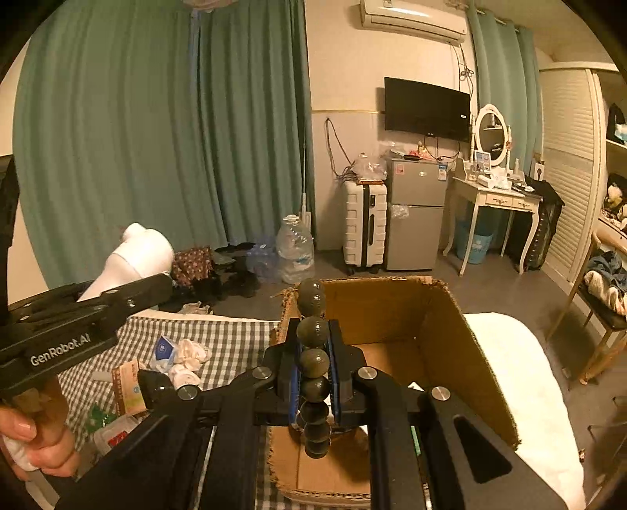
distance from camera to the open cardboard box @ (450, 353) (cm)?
Looks like 27.6 cm.

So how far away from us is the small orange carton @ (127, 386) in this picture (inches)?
Close to 11.3 in.

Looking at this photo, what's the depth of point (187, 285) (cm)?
Roughly 154.4 cm.

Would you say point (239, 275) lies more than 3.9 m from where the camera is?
nope

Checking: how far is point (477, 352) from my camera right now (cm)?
21.7 cm or so.

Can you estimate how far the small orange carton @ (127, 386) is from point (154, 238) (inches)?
13.6 in or so.

